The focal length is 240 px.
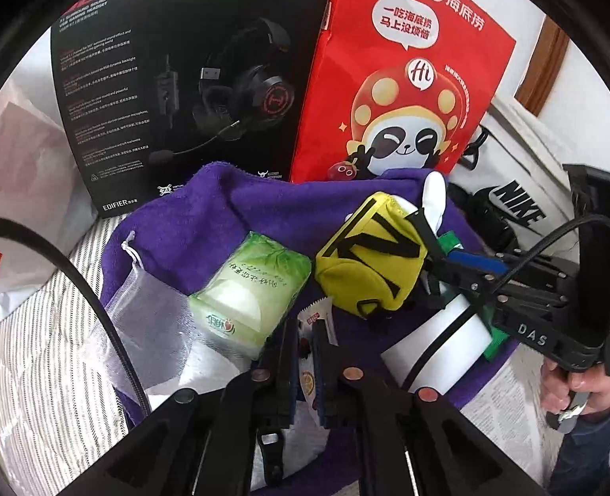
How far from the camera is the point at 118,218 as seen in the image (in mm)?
194

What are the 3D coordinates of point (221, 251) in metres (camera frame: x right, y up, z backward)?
(-0.062, -0.002, -0.175)

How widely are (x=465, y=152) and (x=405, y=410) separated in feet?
1.116

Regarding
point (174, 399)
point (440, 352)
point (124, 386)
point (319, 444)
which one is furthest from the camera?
point (440, 352)

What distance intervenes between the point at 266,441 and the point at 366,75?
0.898ft

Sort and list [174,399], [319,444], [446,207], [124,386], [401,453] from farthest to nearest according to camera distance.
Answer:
[446,207]
[319,444]
[124,386]
[174,399]
[401,453]

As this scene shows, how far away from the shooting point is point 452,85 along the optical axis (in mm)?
178

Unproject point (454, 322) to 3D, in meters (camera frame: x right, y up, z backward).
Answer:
(0.108, -0.052, -0.145)

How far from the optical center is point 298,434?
11.5 centimetres

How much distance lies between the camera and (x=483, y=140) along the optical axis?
24.2cm

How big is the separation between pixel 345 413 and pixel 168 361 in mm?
105

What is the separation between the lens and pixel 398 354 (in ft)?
0.448

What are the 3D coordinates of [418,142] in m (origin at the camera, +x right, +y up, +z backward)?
(0.126, 0.120, -0.232)

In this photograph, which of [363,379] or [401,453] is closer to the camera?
[401,453]

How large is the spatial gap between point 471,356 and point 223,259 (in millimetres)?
200

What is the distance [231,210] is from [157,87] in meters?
0.117

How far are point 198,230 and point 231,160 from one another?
80 mm

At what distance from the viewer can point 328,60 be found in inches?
5.91

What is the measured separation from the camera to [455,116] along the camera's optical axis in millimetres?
211

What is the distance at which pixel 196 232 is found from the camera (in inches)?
6.46

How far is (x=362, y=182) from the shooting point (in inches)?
8.88

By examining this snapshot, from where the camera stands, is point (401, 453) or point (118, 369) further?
point (118, 369)
